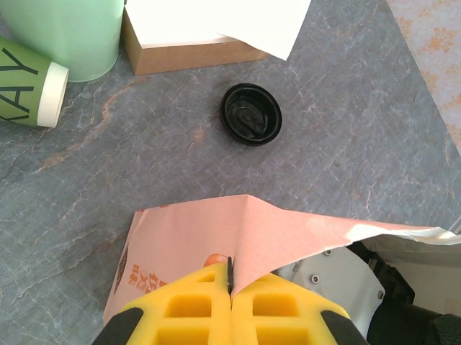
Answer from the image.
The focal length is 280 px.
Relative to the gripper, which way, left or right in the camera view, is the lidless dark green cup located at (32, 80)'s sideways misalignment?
Left

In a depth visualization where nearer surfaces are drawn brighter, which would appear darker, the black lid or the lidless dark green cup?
The black lid

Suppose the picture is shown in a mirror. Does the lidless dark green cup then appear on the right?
Yes

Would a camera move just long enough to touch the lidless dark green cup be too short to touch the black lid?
Yes

